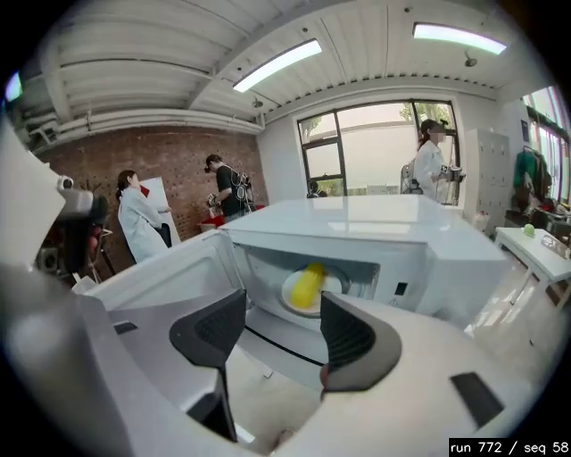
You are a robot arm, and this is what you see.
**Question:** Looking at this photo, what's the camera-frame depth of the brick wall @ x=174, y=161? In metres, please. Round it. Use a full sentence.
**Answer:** The photo places the brick wall @ x=174, y=161 at a depth of 1.8 m.

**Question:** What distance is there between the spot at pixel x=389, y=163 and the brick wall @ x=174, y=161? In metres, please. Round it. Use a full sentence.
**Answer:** The spot at pixel x=389, y=163 and the brick wall @ x=174, y=161 sit about 4.1 m from each other.

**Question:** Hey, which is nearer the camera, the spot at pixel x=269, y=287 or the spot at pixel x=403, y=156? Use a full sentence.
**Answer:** The spot at pixel x=269, y=287 and the spot at pixel x=403, y=156 differ in depth, and the closer of them is the spot at pixel x=269, y=287.

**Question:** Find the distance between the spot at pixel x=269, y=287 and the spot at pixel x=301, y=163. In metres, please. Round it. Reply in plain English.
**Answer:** Straight-line distance, the spot at pixel x=269, y=287 to the spot at pixel x=301, y=163: 3.2 m.

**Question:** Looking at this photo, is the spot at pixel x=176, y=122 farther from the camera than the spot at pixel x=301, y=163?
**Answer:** No.

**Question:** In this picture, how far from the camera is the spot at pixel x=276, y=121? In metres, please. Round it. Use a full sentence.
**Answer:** Seen from the camera, the spot at pixel x=276, y=121 lies at a depth of 2.9 m.

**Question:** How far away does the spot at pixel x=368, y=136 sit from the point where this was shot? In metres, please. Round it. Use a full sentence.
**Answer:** Relative to the camera, the spot at pixel x=368, y=136 sits at a depth of 2.3 m.

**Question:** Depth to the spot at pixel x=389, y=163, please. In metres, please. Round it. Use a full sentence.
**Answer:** From the lens, the spot at pixel x=389, y=163 is about 2.3 m away.

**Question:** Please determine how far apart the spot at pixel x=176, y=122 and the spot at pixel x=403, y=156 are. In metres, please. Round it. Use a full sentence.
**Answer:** The distance of the spot at pixel x=176, y=122 from the spot at pixel x=403, y=156 is about 4.3 m.

